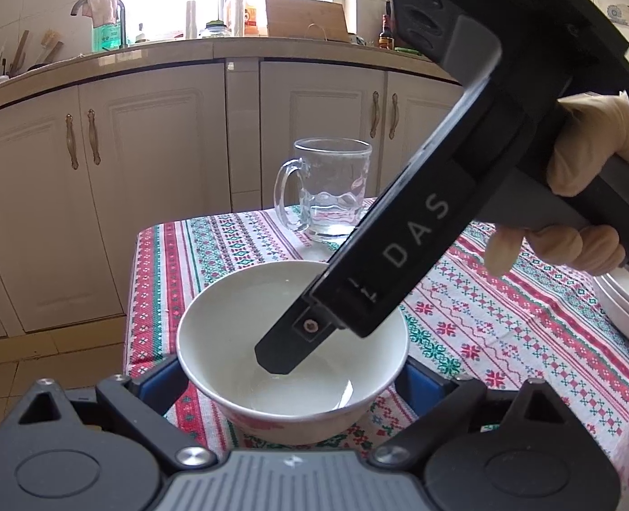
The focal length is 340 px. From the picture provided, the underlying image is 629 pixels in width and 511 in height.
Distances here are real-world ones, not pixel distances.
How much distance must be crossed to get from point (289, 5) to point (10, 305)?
1457 millimetres

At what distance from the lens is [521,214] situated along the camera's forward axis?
99 millimetres

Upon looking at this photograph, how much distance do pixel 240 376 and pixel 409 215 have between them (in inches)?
5.14

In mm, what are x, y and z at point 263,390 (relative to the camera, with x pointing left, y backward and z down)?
(26, -167, 71)

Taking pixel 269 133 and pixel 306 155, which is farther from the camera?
pixel 269 133

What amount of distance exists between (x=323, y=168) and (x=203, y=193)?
619mm

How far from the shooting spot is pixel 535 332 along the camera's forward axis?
0.23m

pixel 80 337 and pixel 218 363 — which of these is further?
pixel 80 337

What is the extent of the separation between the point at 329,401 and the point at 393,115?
966 millimetres

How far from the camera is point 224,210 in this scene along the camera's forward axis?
34.84 inches

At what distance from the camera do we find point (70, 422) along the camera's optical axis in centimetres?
5.7

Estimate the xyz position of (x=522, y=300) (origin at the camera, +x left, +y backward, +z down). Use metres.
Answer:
(-0.192, -0.265, 0.038)

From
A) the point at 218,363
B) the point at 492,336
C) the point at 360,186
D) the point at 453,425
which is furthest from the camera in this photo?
the point at 360,186

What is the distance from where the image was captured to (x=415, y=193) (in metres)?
0.08

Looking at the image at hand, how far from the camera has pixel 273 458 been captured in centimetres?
5.4

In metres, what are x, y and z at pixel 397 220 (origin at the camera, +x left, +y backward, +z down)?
(-0.020, -0.079, -0.009)

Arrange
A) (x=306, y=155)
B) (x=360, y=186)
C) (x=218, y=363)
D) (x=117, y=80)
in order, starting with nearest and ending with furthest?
(x=218, y=363)
(x=306, y=155)
(x=360, y=186)
(x=117, y=80)

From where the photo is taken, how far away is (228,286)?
0.593 ft

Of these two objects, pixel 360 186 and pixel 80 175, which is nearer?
pixel 360 186

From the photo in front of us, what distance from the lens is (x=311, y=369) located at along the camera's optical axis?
180 mm

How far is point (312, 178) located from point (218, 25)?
1.05m

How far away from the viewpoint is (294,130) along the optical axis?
0.86 m

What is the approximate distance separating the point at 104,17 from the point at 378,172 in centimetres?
103.4
